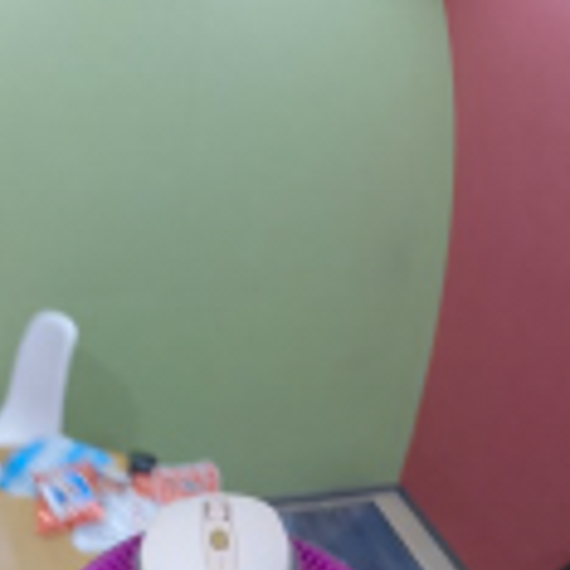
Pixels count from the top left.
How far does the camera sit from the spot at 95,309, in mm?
1165
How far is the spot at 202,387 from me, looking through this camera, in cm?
131.8
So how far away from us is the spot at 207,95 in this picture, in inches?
45.8
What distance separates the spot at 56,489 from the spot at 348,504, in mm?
1436
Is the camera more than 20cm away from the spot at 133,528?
yes
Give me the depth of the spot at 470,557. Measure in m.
1.165
